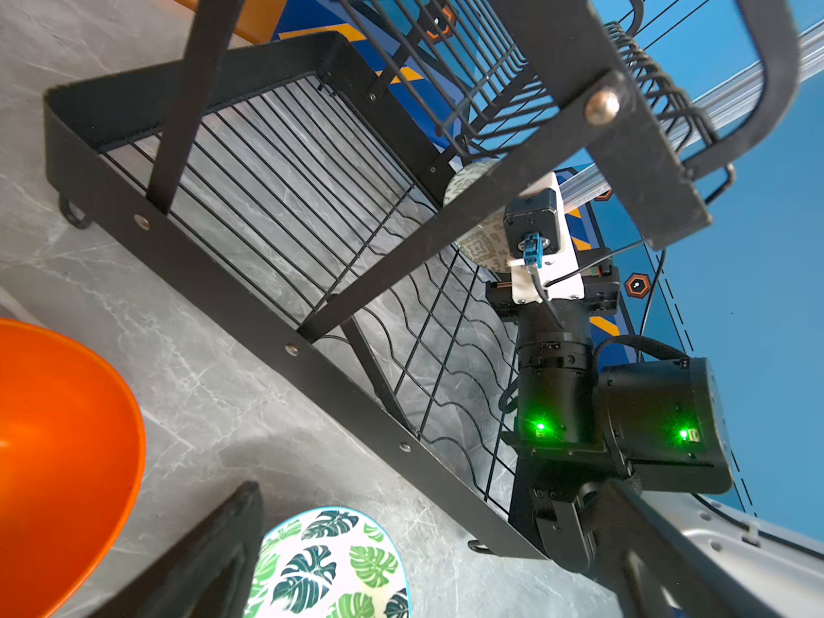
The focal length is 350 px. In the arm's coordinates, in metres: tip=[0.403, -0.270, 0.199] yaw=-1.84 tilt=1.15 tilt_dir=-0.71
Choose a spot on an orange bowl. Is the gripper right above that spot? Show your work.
Orange bowl: pixel (46, 415)
Where the gripper would land: (227, 504)
Gap right in the picture ≈ -0.091 m
Gap up in the picture ≈ 0.031 m
Picture right, in the arm's axes = (cos(yaw), sin(yaw)) = (cos(-1.84), sin(-1.84)) = (-0.266, -0.964)
Picture up, in the arm's axes = (-sin(yaw), cos(yaw)) = (0.964, -0.266)
Move = gap right · picture right + gap up · picture up = -0.091 · (-0.266, -0.964) + 0.031 · (0.964, -0.266) = (0.054, 0.079) m
Goal = tip + move = (0.403, -0.270) + (0.054, 0.079) = (0.457, -0.191) m
Length of the move = √(0.054² + 0.079²) = 0.096 m
Lined up (within 0.02 m)? 0.096 ≥ 0.02, so no
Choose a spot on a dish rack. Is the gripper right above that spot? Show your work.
Dish rack: pixel (256, 164)
Where the gripper would land: (227, 504)
Gap right in the picture ≈ -0.043 m (as if seen from straight overhead; perspective puts the point's pixel right of the landing spot)
Gap up in the picture ≈ 0.234 m
Picture right, in the arm's axes = (cos(yaw), sin(yaw)) = (cos(-1.84), sin(-1.84)) = (-0.266, -0.964)
Picture up, in the arm's axes = (-sin(yaw), cos(yaw)) = (0.964, -0.266)
Move = gap right · picture right + gap up · picture up = -0.043 · (-0.266, -0.964) + 0.234 · (0.964, -0.266) = (0.237, -0.021) m
Goal = tip + move = (0.403, -0.270) + (0.237, -0.021) = (0.640, -0.291) m
Length of the move = √(0.237² + (-0.021)²) = 0.238 m
Lined up (within 0.02 m)? 0.238 ≥ 0.02, so no
